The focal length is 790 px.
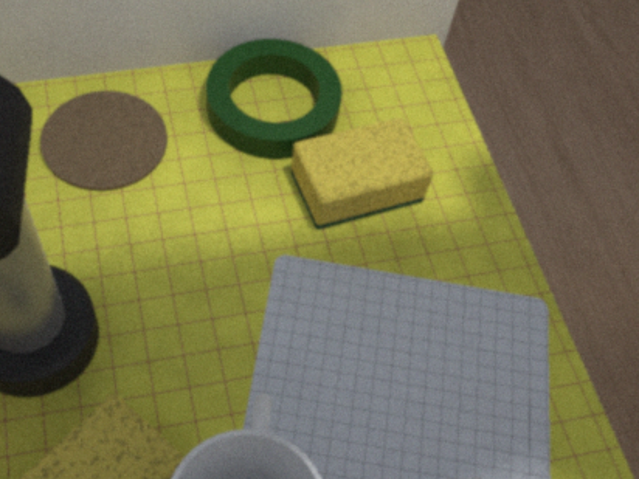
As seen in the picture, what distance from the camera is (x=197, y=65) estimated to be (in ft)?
2.304

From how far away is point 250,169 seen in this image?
64.6cm

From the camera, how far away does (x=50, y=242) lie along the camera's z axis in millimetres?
588

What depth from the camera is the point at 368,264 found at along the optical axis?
23.97 inches

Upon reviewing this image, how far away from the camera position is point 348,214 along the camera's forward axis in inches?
24.30

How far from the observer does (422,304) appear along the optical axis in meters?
0.594

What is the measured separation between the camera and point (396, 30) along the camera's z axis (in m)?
0.737

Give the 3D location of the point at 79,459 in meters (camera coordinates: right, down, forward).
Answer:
(-0.145, 0.133, 0.462)

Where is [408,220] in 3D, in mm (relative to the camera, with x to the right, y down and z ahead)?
(71, -15, 635)

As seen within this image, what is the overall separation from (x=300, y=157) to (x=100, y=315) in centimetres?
19.3

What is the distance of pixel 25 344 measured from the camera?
0.492 metres

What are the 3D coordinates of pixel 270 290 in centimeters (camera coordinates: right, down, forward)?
(-3.6, 3.8, 58.6)

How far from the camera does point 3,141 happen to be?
14.47 inches
